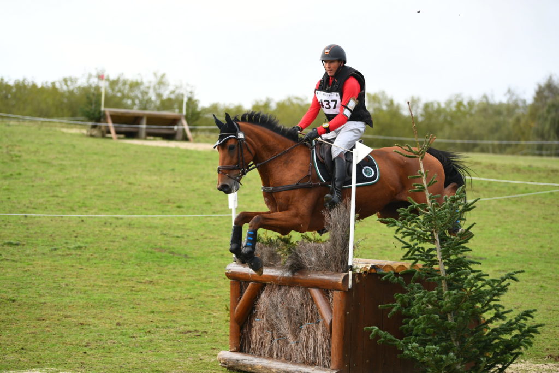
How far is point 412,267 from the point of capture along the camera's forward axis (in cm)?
1052

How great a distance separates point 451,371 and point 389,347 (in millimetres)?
1899

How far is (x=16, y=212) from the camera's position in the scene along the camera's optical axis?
24500 millimetres

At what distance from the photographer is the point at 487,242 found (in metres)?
25.8

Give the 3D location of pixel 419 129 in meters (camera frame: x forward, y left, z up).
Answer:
(66.94, -8.19, 3.35)

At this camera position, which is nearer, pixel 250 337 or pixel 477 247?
pixel 250 337

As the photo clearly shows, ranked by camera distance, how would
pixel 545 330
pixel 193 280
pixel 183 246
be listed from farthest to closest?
pixel 183 246 > pixel 193 280 > pixel 545 330

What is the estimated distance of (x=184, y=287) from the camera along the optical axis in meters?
18.2

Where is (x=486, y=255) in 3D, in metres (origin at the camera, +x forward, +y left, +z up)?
(23.48, -4.25, -1.41)

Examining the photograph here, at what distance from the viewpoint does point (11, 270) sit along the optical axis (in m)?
17.9

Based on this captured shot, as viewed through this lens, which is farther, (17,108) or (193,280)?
(17,108)

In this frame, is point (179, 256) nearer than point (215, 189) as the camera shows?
Yes

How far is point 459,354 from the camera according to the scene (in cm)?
889

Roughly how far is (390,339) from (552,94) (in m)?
67.4

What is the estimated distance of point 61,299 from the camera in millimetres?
15961

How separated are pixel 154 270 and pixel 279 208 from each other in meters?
8.92

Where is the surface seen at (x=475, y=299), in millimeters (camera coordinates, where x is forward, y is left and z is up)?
(8781, -1506, -867)

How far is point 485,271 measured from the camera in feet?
68.6

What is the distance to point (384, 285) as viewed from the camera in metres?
10.5

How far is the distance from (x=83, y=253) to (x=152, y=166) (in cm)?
1514

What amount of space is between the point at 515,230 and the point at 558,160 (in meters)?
24.5

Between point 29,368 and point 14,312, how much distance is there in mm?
4133

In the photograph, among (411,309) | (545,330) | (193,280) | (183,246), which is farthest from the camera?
(183,246)
